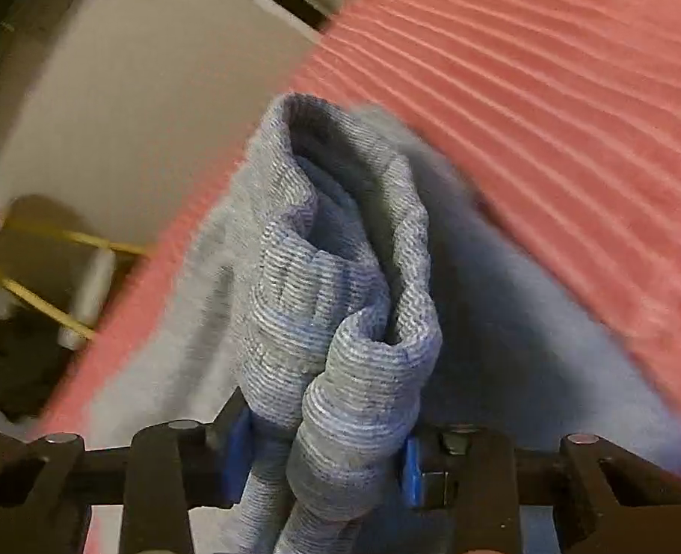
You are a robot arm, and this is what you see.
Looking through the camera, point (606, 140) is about 216 millimeters away.
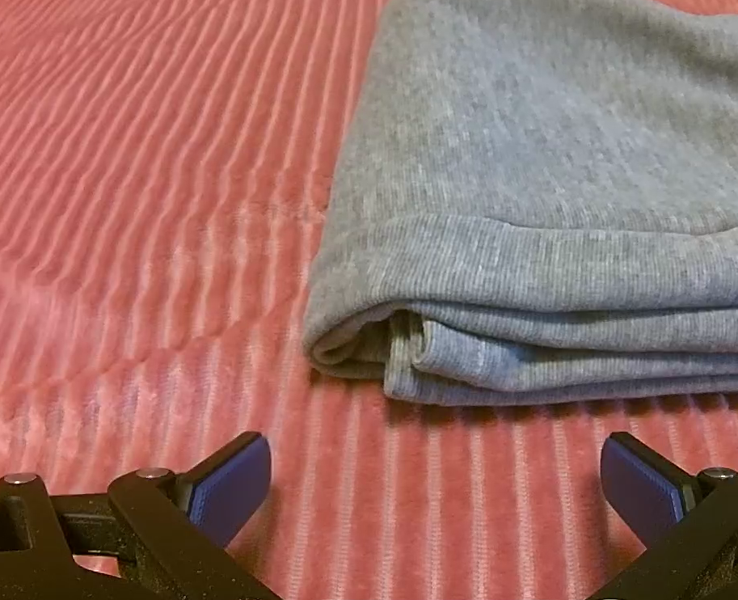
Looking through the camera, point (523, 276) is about 152 millimeters away.
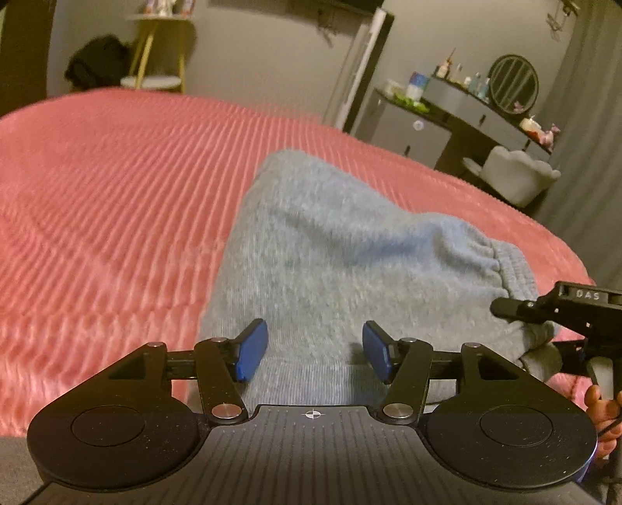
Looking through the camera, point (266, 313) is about 155 millimeters away.
